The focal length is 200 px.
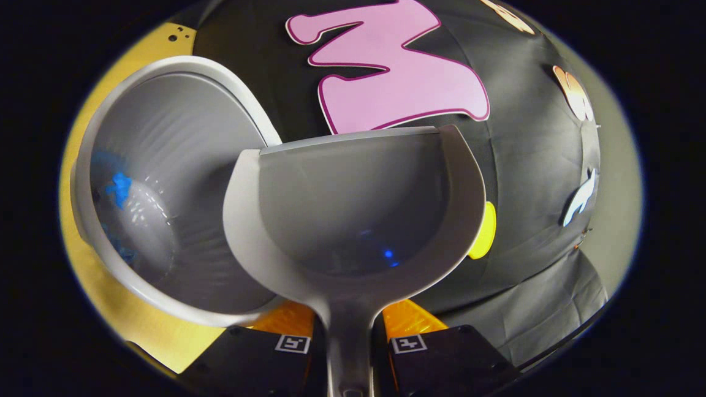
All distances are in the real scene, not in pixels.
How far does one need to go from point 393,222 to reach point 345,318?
8.8 centimetres

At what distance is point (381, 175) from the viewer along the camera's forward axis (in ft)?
0.51

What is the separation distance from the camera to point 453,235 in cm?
12.4

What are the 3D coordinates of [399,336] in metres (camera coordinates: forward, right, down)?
(0.071, 0.024, 0.076)

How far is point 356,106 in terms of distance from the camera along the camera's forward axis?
0.875 feet

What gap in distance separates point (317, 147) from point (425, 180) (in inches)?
3.73

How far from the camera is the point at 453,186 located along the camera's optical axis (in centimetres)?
14.6

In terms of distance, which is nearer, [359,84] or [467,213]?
[467,213]

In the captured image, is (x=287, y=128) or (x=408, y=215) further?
(x=287, y=128)

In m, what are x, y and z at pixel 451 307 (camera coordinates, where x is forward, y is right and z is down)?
(0.467, 0.310, 0.382)

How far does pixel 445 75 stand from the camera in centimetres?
24.7

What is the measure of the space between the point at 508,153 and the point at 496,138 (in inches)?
2.11

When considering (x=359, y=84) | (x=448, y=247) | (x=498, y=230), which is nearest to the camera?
(x=448, y=247)

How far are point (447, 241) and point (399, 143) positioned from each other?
0.10 meters

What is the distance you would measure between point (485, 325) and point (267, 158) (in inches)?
29.78

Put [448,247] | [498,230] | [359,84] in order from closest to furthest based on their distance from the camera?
[448,247] < [359,84] < [498,230]

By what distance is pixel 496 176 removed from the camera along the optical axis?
329 mm

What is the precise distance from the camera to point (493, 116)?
281 mm

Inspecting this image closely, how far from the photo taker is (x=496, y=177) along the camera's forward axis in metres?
0.33

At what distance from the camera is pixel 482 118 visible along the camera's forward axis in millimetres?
282

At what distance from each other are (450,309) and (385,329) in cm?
57.5

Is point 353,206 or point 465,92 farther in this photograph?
point 465,92

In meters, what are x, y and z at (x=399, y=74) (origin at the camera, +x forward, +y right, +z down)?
(0.250, 0.076, -0.226)
